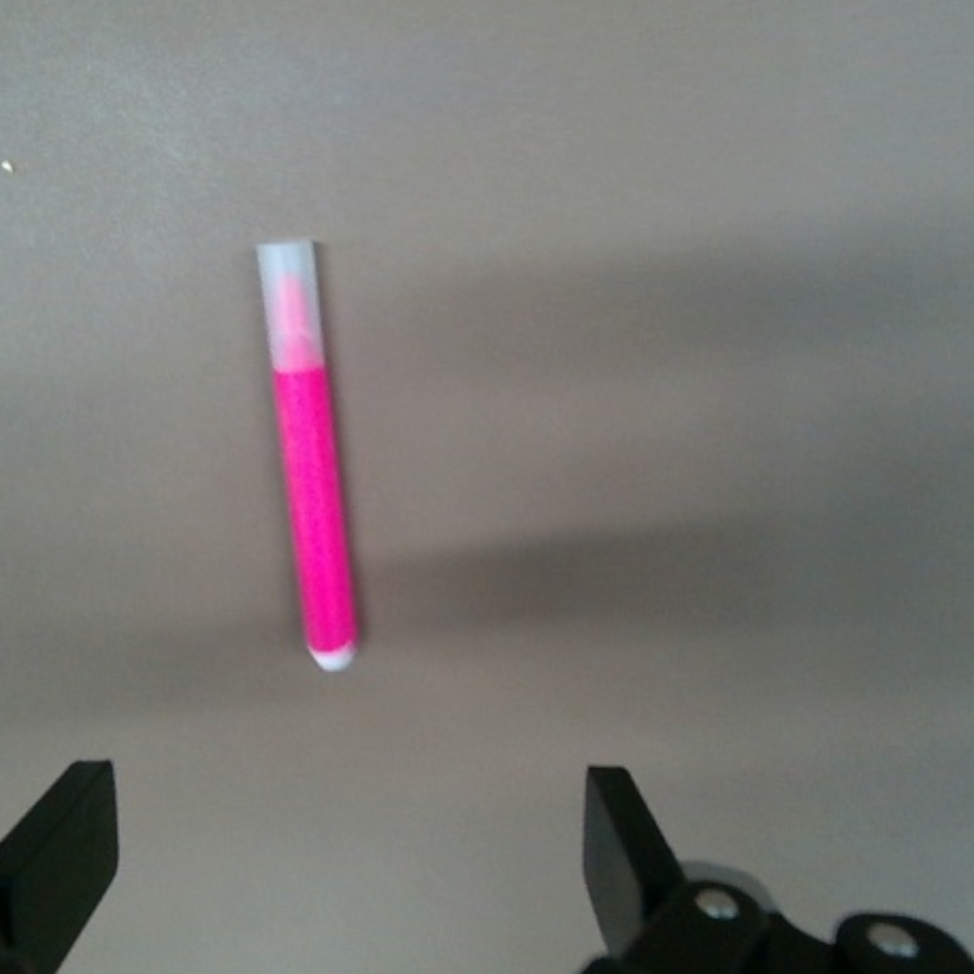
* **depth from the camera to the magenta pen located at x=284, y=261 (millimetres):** 233
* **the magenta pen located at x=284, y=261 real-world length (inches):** 5
